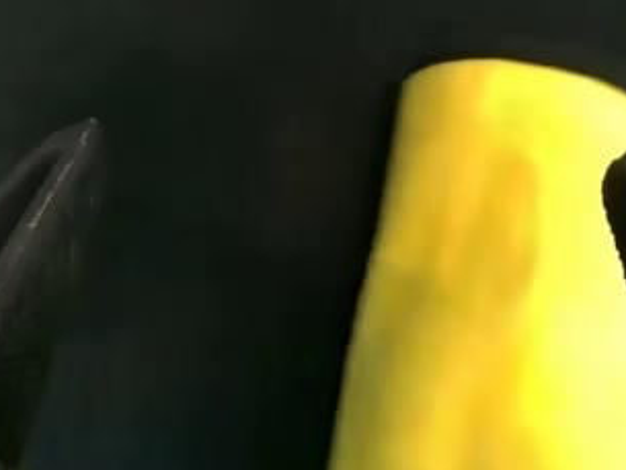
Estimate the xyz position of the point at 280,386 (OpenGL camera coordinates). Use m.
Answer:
(-0.010, -0.043, -0.193)

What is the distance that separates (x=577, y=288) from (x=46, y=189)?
13.8 cm

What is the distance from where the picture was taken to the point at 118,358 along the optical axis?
0.18 m

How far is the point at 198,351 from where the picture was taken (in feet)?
0.61

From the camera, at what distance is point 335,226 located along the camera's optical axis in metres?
0.21

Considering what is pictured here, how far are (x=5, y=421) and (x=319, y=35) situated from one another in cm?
16.3

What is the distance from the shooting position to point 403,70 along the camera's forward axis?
223mm

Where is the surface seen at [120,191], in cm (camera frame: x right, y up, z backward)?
(-5.4, 1.2, -18.4)

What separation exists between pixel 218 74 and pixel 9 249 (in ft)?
0.41

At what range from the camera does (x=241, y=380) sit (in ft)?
0.62

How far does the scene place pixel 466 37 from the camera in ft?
0.77

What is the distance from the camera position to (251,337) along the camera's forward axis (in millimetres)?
192

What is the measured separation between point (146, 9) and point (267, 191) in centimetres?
6.6

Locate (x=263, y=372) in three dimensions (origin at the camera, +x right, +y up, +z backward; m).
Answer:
(-0.014, -0.039, -0.192)

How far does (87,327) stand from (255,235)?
0.176 ft

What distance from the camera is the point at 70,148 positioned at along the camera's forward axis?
4.07 inches

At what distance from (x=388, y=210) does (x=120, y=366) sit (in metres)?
0.09

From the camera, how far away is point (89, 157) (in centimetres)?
10.6
